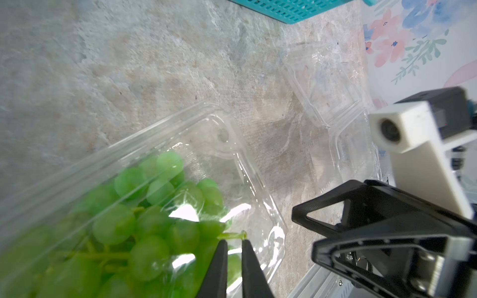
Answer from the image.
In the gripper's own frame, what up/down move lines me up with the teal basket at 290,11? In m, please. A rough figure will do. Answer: Up 0.15 m
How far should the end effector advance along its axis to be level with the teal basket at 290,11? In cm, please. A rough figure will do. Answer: 22 cm
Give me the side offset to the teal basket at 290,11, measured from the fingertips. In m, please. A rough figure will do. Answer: Right 0.08 m
